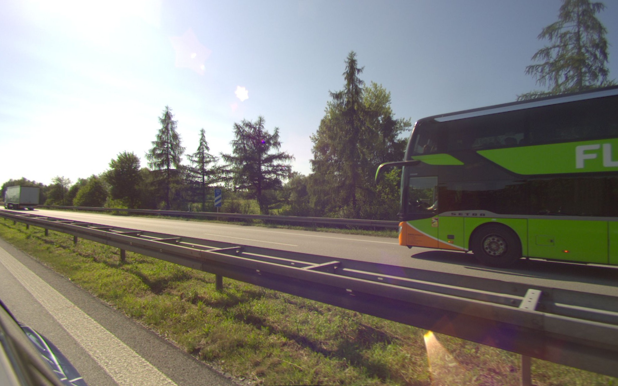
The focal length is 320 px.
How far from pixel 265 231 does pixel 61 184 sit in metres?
68.4

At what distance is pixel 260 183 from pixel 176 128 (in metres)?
17.9

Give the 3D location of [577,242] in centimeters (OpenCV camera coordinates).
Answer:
(576, 103, 677)

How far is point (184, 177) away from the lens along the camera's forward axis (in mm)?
34759

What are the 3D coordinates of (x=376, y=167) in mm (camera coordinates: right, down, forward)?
(4563, -1503, 20165)

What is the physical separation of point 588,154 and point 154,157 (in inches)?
1546

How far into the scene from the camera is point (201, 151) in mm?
34295

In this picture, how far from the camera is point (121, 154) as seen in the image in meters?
43.3

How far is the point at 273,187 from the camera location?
84.2ft

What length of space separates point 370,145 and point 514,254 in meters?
14.3

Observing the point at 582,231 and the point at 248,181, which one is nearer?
the point at 582,231

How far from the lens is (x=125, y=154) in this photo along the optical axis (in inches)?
1716

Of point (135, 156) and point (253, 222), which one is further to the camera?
point (135, 156)

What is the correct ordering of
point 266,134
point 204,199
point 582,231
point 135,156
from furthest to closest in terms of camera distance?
point 135,156 → point 204,199 → point 266,134 → point 582,231

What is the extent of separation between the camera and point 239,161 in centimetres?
2615

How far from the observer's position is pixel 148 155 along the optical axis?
39.5m

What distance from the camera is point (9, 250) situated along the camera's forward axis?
917 cm

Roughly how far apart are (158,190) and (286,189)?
19.6m

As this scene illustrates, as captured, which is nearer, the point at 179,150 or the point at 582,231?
the point at 582,231

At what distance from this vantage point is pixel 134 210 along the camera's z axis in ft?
120

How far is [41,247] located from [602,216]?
14068mm

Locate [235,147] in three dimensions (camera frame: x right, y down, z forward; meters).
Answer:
(-5.88, -3.71, 27.39)

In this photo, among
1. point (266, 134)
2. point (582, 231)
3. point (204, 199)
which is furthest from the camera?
point (204, 199)
